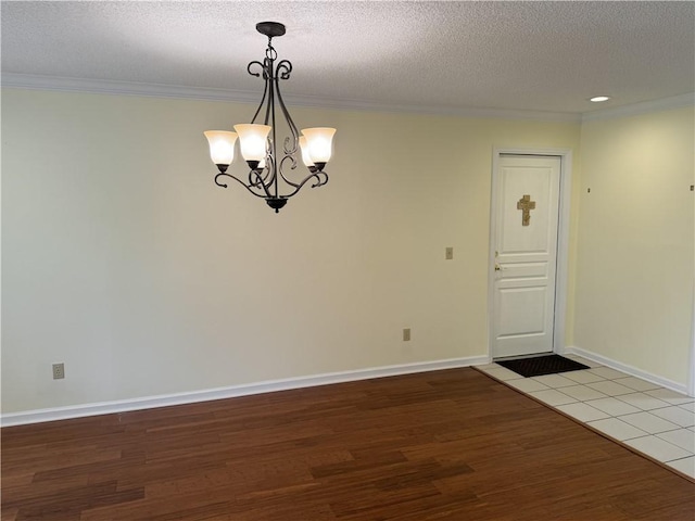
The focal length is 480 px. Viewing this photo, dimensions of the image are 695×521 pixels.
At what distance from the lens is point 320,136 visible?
7.68 ft

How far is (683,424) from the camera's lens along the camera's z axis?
11.2 ft

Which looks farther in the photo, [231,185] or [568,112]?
[568,112]

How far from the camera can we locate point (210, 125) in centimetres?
366

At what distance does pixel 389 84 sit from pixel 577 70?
122cm

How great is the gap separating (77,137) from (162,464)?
229 centimetres

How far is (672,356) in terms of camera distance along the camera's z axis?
4.02 metres

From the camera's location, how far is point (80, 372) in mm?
3537

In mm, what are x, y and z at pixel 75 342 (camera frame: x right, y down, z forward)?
(-1987, 599, 3512)

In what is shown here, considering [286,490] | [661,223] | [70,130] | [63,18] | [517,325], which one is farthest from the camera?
[517,325]

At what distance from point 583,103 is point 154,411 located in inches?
170

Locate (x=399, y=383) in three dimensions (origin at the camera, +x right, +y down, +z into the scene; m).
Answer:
(0.45, 1.08, 4.21)

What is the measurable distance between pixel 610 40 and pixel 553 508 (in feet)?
8.02

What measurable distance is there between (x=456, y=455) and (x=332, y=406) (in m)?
1.08

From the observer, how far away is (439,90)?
3643 mm

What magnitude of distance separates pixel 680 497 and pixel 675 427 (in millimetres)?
955

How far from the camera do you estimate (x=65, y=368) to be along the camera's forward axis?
3.50m

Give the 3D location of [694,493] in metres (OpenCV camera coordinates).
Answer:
(1.89, 1.27, 2.62)

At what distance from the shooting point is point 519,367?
462cm

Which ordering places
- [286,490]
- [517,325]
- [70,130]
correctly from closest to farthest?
[286,490] < [70,130] < [517,325]

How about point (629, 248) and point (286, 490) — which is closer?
point (286, 490)

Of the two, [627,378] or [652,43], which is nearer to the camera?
[652,43]

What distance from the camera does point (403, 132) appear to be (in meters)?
4.21
